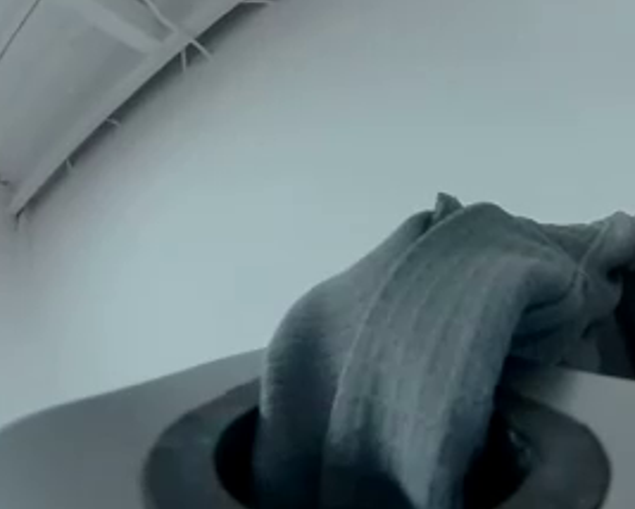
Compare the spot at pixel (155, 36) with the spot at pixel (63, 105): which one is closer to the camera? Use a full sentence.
From the camera's viewpoint, the closer of the spot at pixel (155, 36) and the spot at pixel (63, 105) is the spot at pixel (155, 36).
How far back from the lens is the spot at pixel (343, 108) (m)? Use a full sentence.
Measured from the camera, the spot at pixel (343, 108) is 1.09 m away.
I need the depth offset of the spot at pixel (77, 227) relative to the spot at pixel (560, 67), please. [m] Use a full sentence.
The distance from the camera to the spot at pixel (77, 227) exceeds that to the spot at pixel (560, 67) by 1.18 m.
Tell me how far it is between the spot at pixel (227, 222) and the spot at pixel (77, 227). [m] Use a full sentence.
The segment joining the spot at pixel (227, 222) and the spot at pixel (77, 227) has a length of 1.22 m.
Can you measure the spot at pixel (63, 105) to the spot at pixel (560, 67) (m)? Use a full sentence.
A string stretched from the spot at pixel (63, 105) to the spot at pixel (560, 67) would measure 2.37 m.
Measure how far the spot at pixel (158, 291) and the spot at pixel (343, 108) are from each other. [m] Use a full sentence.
Between the spot at pixel (158, 291) and the spot at pixel (343, 108), the distance is 1.08 m.
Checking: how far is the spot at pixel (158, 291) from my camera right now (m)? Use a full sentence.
Measured from the camera, the spot at pixel (158, 291) is 1.52 m away.
